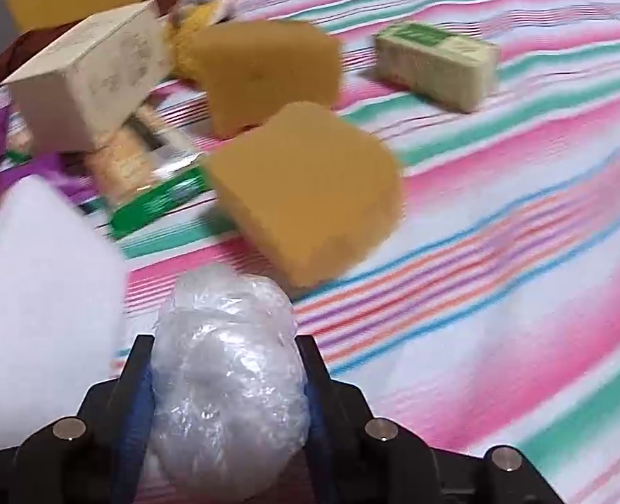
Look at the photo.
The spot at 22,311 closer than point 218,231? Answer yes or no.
Yes
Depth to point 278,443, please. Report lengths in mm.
88 mm
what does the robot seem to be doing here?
It seems to be grasping a shiny wrapped bundle from among assorted items on a cloth.
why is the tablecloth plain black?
It isn't black, it has colorful stripes in pink, green, blue and other colors on white.
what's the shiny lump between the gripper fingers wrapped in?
It looks like clear, crinkled plastic wrap.
